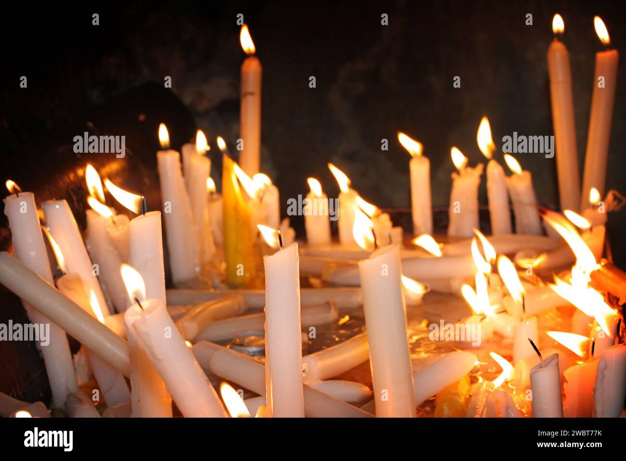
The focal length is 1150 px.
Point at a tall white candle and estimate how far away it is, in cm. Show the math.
Location: (387, 333)
Opposite edges: (380, 248), (396, 416)
Span in the image = sqrt((396 - 380)^2 + (416 - 248)^2) = 169 px
Actual span: about 10.1 cm
Depth = focal length * actual span / span in the image = 1150 * 10.1 / 169 = 68.7 cm
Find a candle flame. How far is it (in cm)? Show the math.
Location: (510, 278)
Opposite edges: (500, 255), (521, 304)
Span in the image = sqrt((521 - 500)^2 + (304 - 255)^2) = 53 px
Actual span: about 3.8 cm
Depth = focal length * actual span / span in the image = 1150 * 3.8 / 53 = 82.5 cm
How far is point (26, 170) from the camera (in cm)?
92.0
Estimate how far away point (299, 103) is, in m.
1.391
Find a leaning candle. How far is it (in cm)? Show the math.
Location: (563, 120)
Opposite edges: (555, 14), (570, 208)
Span in the image = sqrt((570 - 555)^2 + (208 - 14)^2) = 195 px
Actual span: about 19.9 cm
Depth = focal length * actual span / span in the image = 1150 * 19.9 / 195 = 117.4 cm
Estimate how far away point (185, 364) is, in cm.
65.0
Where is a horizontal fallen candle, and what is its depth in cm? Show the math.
Location: (259, 296)
Opposite edges: (167, 296), (362, 296)
Span in the image = 362 - 167 = 195 px
Actual span: about 16.5 cm
Depth = focal length * actual span / span in the image = 1150 * 16.5 / 195 = 97.3 cm
